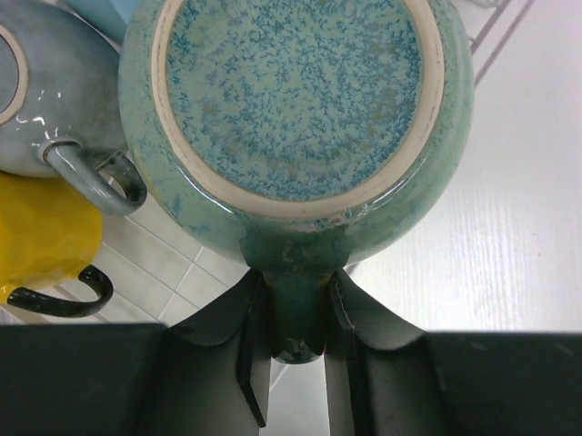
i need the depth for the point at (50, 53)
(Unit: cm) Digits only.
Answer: 17.2
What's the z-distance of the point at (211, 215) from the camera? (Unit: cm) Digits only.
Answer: 8.9
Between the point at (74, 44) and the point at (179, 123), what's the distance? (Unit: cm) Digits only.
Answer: 14.4
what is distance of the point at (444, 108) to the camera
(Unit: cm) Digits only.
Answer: 8.6
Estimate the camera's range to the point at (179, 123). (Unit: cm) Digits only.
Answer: 8.5
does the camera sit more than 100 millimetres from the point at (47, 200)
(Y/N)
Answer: Y.
